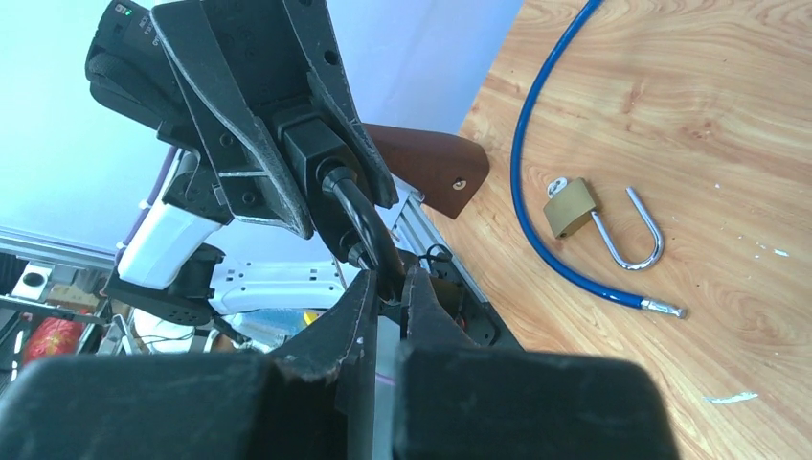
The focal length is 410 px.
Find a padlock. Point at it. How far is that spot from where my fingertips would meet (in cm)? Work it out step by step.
Where the fingertips would meet: pixel (385, 277), depth ≈ 14.9 cm
Padlock: pixel (571, 205), depth ≈ 43.8 cm
Forward = object depth - fingertip depth = 43.8 - 14.9 = 28.9 cm
Right of the fingertips ≈ 18.7 cm
Down from the fingertips ≈ -4.2 cm
Total distance = sqrt(forward^2 + right^2 + down^2) = sqrt(28.9^2 + 18.7^2 + (-4.2)^2) = 34.7 cm
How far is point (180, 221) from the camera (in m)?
0.373
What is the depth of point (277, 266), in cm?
51.6
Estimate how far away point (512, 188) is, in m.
0.542
